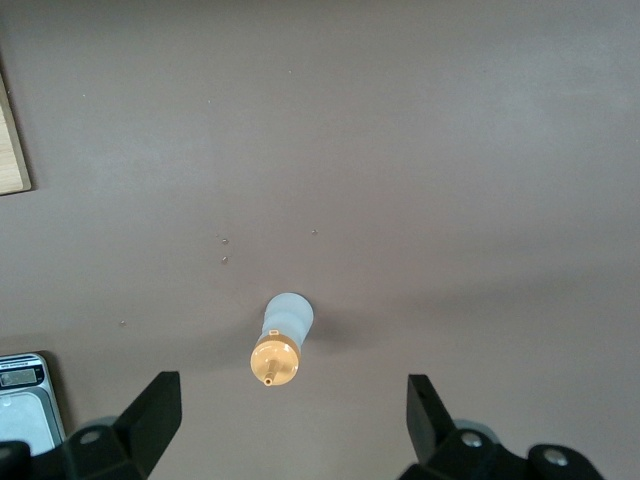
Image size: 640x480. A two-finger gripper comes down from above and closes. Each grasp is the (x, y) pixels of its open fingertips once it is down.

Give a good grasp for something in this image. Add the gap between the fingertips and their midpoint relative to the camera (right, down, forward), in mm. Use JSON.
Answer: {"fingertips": [[246, 342], [309, 361]], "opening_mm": 74, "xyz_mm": [-51, 125, 436]}

